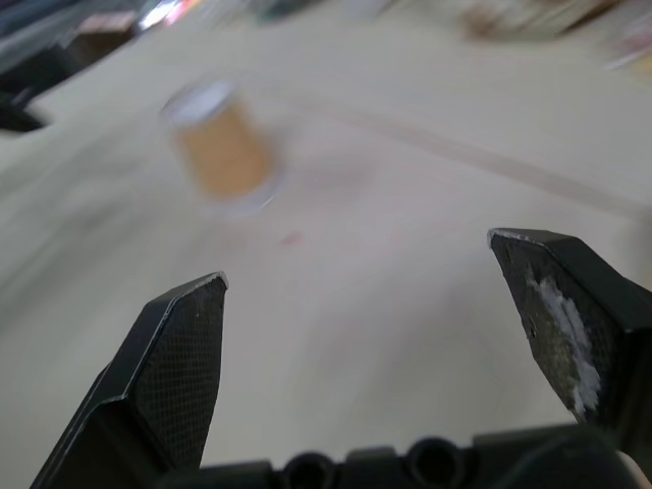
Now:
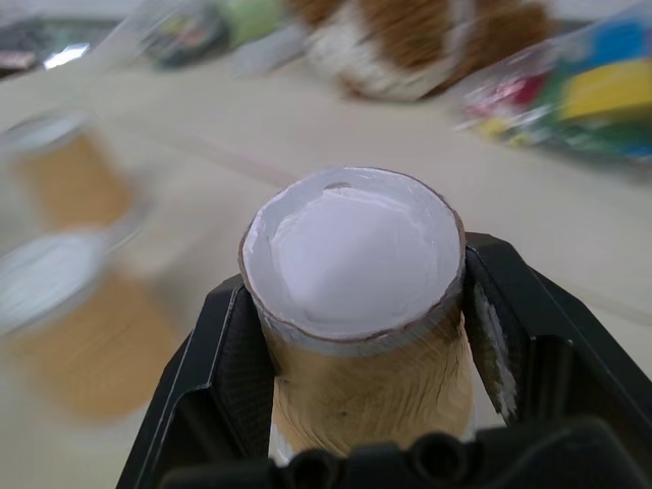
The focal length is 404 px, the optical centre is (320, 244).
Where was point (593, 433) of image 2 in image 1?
on the gripper
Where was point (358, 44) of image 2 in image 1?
out of view
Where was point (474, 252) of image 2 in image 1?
on the gripper
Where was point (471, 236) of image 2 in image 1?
on the gripper
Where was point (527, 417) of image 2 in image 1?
on the gripper
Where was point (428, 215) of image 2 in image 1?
moved
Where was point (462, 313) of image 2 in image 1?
on the gripper
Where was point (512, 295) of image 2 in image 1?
on the gripper
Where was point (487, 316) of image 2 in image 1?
on the gripper
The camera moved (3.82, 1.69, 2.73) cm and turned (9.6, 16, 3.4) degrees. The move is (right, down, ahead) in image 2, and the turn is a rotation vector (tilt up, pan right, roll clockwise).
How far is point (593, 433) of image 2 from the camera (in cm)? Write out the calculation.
Match in image 1: it moves with the camera, so can't triangulate
Depth ≈ 5.3 cm
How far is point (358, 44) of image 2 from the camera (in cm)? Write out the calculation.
Match in image 1: out of view, so can't triangulate
Depth ≈ 34.6 cm
